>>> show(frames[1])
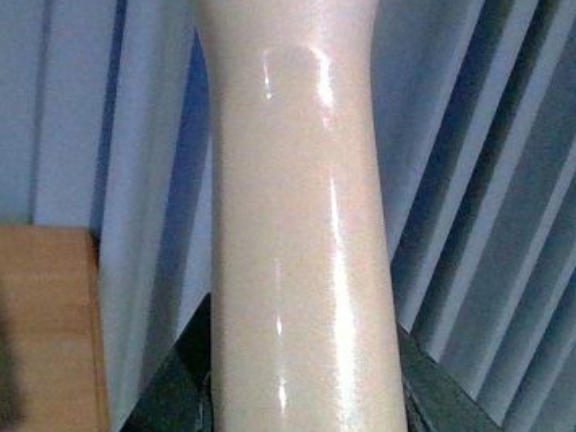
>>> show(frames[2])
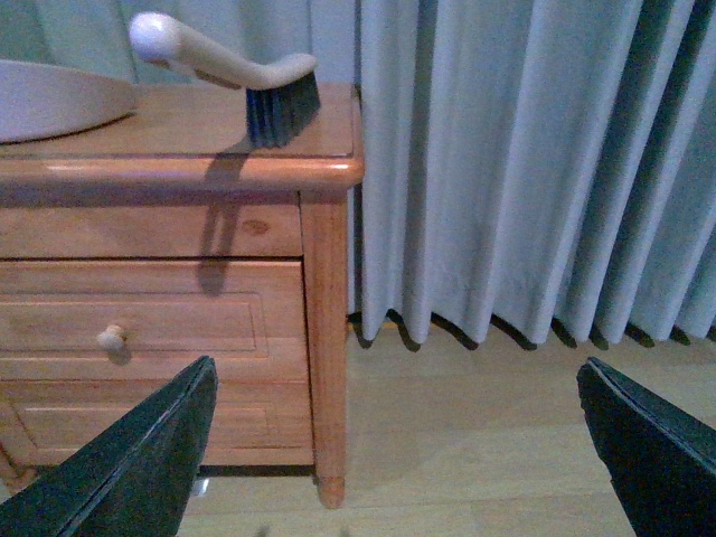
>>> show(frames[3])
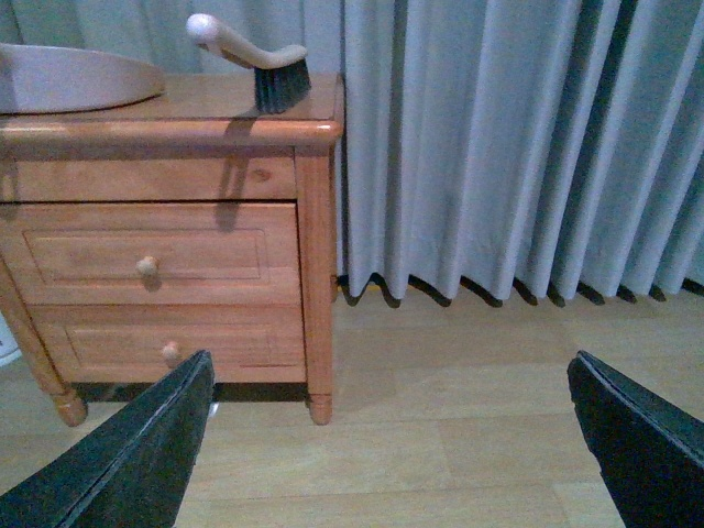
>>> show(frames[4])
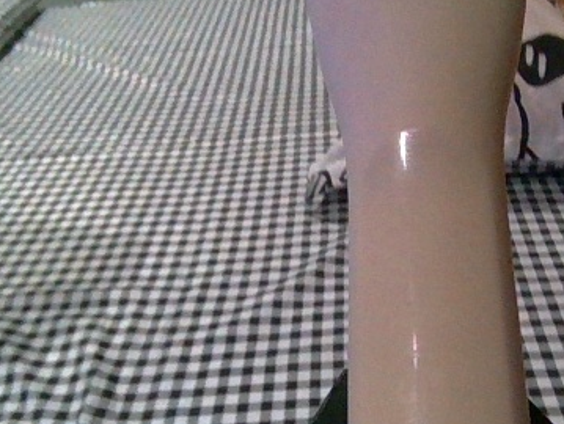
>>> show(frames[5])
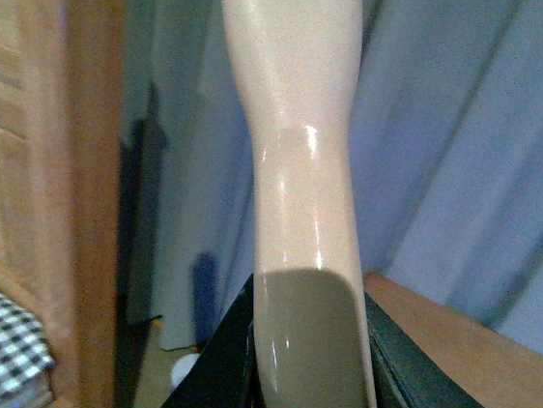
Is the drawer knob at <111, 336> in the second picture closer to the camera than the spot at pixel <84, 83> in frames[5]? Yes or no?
No.

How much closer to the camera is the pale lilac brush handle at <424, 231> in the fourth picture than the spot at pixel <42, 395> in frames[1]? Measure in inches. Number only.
19.2

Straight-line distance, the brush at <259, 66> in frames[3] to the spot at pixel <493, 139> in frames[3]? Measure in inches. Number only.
20.3

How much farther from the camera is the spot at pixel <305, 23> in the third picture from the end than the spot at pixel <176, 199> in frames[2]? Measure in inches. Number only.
14.5

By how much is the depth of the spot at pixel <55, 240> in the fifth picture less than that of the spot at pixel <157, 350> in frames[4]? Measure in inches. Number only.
7.4

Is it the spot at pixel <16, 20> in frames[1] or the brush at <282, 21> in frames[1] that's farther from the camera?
spot at pixel <16, 20> in frames[1]

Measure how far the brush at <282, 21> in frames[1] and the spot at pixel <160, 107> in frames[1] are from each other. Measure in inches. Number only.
25.5

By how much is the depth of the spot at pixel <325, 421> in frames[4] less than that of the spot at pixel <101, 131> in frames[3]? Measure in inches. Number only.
14.9

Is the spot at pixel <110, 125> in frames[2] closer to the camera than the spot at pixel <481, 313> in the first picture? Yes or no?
Yes.

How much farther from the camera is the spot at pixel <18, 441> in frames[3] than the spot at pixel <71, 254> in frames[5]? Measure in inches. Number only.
11.7

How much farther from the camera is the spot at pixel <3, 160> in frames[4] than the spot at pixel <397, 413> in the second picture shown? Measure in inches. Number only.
6.0

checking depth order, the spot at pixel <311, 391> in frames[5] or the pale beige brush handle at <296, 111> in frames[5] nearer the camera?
spot at pixel <311, 391> in frames[5]

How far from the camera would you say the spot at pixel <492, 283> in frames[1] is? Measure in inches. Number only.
40.0

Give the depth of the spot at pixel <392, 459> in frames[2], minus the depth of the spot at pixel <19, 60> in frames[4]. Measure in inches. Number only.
-20.2

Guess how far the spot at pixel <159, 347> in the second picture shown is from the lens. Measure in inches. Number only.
17.7

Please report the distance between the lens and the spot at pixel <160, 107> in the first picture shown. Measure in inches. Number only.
28.0

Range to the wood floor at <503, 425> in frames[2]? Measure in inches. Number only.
30.0

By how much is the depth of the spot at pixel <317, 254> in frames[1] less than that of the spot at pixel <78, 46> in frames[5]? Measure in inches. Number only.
9.6

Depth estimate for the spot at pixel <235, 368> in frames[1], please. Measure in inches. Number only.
3.0

